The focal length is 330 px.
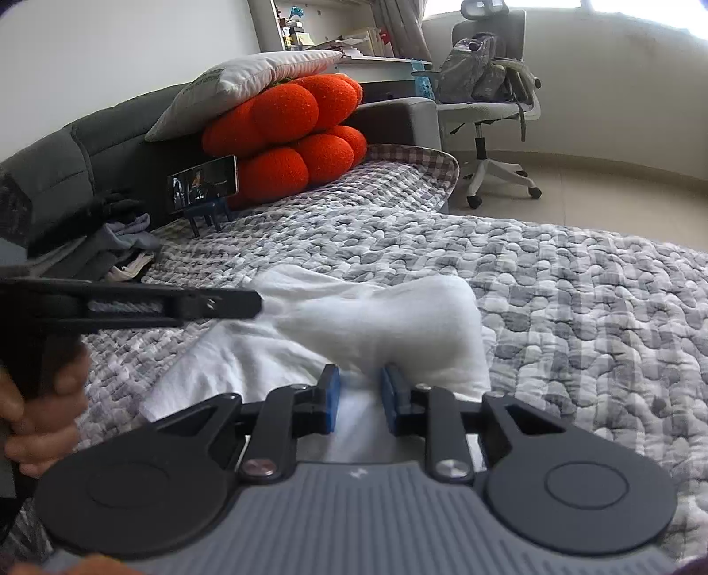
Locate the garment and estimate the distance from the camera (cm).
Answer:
(376,319), 16.7 cm

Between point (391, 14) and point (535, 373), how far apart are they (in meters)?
2.26

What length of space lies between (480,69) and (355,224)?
1338 millimetres

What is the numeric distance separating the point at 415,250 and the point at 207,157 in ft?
2.38

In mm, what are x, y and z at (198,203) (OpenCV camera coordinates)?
(-286, -166, 538)

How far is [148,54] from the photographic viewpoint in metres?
0.76

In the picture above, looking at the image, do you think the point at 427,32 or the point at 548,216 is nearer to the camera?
the point at 548,216

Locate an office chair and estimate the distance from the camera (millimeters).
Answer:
(478, 112), 1142 millimeters

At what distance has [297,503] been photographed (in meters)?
0.05

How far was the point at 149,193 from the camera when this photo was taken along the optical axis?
0.68m

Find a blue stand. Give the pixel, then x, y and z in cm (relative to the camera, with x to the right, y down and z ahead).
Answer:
(209, 208), at (-26.0, -15.1, 53.0)

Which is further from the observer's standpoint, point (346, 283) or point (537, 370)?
point (346, 283)

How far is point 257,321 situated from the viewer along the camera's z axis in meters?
0.19

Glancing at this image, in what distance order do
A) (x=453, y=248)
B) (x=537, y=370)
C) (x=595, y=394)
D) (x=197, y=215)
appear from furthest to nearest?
(x=197, y=215) > (x=453, y=248) > (x=537, y=370) > (x=595, y=394)

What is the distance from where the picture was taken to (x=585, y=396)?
0.13m

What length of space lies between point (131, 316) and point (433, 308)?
5.70 inches

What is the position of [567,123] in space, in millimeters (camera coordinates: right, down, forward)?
(1304, -1048, 1516)

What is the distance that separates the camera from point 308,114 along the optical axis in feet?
1.80

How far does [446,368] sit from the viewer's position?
0.481 ft

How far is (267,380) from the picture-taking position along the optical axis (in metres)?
0.15
